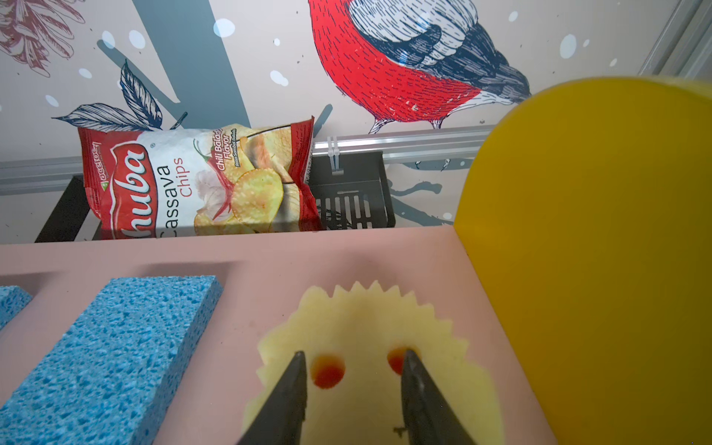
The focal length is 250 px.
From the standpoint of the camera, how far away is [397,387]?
117mm

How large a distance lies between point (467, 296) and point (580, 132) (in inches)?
4.55

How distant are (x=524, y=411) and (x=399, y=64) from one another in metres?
0.356

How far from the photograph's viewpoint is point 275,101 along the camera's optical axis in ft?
1.156

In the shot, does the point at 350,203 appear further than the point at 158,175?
Yes

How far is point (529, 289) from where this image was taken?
0.137 metres

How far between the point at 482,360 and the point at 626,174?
11.3cm

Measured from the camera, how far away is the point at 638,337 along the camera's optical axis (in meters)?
0.084

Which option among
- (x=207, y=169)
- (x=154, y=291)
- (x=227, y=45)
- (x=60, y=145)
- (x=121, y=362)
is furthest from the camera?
(x=60, y=145)

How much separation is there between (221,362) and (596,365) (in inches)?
7.32

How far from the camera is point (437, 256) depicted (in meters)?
0.209

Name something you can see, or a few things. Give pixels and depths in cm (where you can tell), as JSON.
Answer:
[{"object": "round yellow sponge", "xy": [369, 319]}, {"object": "black basket", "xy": [355, 192], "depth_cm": 37.0}]

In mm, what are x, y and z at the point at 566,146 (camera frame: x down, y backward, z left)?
(-30, -109, -93)

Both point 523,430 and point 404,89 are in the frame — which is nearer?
point 523,430

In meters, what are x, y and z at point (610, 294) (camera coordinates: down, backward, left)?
(0.027, -0.093, -0.096)

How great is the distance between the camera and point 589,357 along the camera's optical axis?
0.336 feet

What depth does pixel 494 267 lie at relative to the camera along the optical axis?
17.1 centimetres

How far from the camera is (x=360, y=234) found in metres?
0.230
